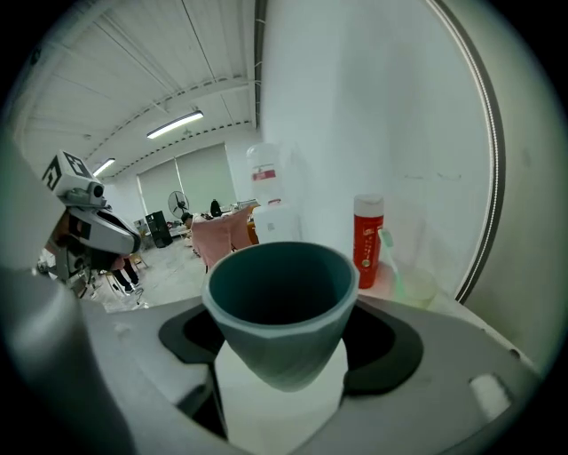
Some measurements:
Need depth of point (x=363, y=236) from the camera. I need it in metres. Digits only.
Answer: 0.234
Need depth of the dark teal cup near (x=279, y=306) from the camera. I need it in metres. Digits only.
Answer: 0.101
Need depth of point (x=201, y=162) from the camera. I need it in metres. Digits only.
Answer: 3.253
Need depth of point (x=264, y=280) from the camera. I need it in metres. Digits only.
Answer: 0.096
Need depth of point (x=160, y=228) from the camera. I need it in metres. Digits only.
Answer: 2.875
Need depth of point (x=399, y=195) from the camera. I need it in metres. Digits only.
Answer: 0.227
